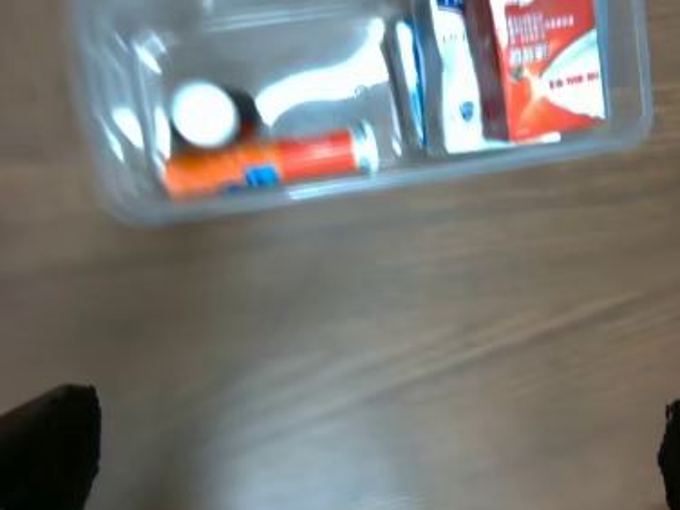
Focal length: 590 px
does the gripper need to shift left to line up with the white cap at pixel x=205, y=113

Yes

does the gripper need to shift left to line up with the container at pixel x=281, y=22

Yes

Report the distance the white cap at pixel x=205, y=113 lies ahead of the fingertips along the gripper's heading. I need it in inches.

9.9 in from the fingertips.

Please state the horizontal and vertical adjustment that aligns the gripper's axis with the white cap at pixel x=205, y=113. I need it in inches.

Shift 3.8 in to the left and 0.9 in down.

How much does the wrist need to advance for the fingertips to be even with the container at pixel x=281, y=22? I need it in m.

Approx. 0.344 m.

